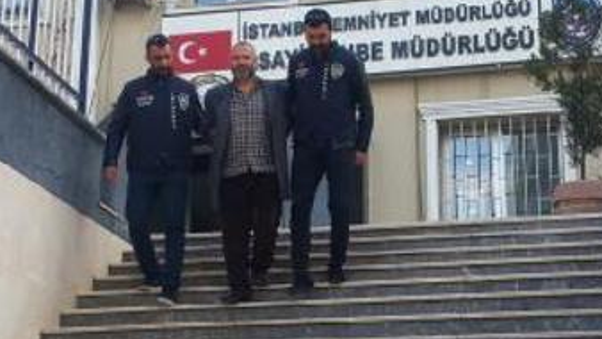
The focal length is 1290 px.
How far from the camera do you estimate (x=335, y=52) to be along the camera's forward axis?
8052 mm

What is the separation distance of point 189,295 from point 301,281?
0.79 m

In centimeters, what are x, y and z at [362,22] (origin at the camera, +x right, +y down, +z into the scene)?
(66, -157, 1381)

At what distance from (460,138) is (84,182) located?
235 inches

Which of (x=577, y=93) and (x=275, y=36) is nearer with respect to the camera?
(x=577, y=93)

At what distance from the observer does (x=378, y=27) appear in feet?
45.2

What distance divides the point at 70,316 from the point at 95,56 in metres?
6.83

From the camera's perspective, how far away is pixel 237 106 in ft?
25.7

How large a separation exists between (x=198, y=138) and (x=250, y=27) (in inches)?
220

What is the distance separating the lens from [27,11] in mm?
8147

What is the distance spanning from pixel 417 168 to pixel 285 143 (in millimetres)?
5551

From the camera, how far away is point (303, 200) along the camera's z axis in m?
7.83

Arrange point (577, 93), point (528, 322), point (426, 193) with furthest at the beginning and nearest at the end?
point (426, 193) > point (577, 93) > point (528, 322)

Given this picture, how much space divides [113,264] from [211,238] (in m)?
0.74

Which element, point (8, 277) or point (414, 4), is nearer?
point (8, 277)

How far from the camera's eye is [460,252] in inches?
323

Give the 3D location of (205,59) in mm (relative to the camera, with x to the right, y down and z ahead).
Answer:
(-1036, -1192, 14088)

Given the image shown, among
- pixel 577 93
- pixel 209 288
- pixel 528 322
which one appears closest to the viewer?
pixel 528 322

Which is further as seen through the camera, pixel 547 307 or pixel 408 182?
pixel 408 182

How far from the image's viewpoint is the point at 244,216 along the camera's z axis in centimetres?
772

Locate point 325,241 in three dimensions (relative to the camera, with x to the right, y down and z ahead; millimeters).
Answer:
(165, 493, 8849)

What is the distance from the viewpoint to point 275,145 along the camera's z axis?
25.5ft

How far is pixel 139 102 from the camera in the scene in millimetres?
8226
